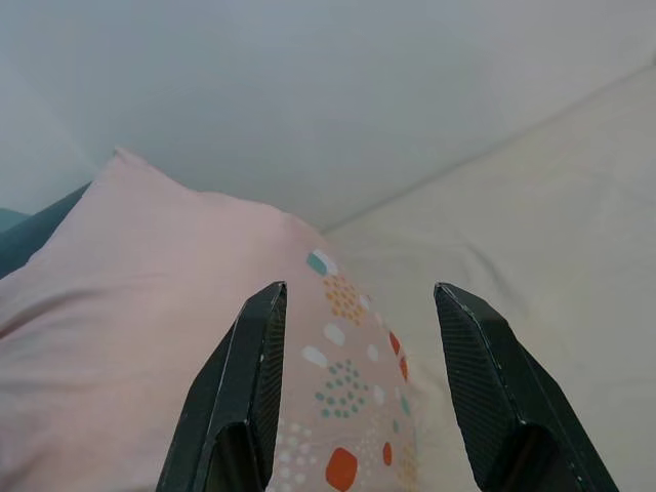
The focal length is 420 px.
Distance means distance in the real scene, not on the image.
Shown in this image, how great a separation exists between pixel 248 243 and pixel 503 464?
0.289 meters

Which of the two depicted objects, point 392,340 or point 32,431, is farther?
point 392,340

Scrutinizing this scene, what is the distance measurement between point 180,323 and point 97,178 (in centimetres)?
25.0

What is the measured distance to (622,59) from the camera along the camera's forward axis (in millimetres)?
938

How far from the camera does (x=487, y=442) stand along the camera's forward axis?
79 mm

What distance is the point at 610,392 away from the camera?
450mm

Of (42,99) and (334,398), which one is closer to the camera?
(334,398)

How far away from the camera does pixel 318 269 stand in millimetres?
426

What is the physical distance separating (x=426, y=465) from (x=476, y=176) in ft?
2.229

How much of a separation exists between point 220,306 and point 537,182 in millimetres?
751

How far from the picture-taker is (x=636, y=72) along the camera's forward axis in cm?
94.9

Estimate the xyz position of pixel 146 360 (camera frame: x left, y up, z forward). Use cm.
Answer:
(11.0, -7.2, 24.6)

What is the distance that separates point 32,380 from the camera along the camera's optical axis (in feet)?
0.739

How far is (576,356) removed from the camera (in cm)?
50.0

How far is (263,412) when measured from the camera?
7.6 centimetres

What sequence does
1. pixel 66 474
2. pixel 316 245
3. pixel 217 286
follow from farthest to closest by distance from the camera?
pixel 316 245 → pixel 217 286 → pixel 66 474

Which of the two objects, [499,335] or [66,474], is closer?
[499,335]

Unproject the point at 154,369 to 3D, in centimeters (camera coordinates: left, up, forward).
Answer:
(10.4, -7.7, 24.4)

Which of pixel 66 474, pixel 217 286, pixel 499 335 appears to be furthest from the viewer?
pixel 217 286

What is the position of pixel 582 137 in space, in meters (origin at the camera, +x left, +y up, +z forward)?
(-0.535, 0.216, 0.862)

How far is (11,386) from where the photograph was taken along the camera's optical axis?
0.222 m

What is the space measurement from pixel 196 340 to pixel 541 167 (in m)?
0.821

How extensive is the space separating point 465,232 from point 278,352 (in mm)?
773
